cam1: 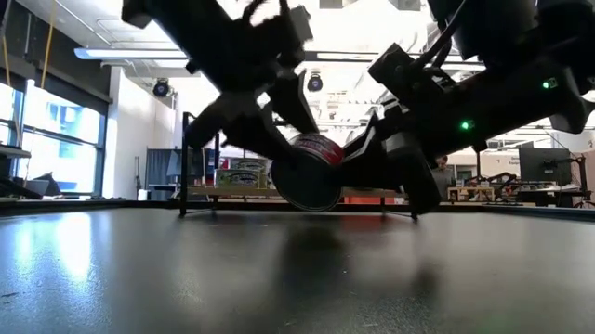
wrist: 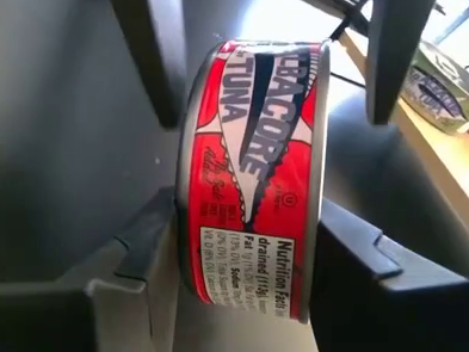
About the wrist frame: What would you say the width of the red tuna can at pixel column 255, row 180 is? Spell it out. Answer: Three centimetres.
